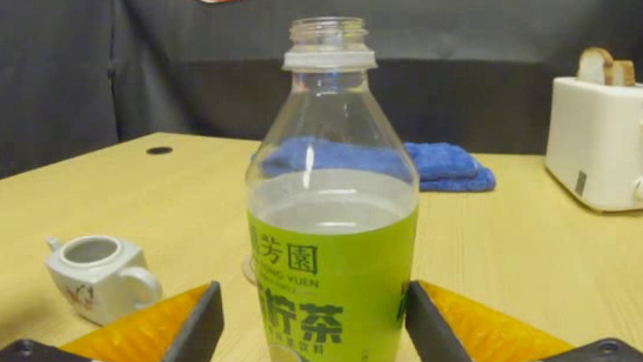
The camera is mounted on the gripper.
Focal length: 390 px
How far apart, point to point, are the point at 79,76 and the point at 402,205? Report lengths in centimeters. 119.8 cm
For this image, is the camera closer to the point at 402,205 or not, when compared with the point at 215,270? Yes or no? yes
If I'm looking through this camera, how far away is the point at 226,104? Report lengths in centimeters. 87.8 cm
I want to know how far the point at 493,98 is from the point at 226,104. Report lengths in centimeters. 60.7 cm
Which one's further back, the point at 173,27 or the point at 301,175? the point at 173,27
In the actual world, the point at 301,175 is how far from the point at 173,27? Report lengths in centimeters. 98.9 cm
Which is closer to the camera if you compare the point at 493,98 and the point at 79,76? the point at 493,98
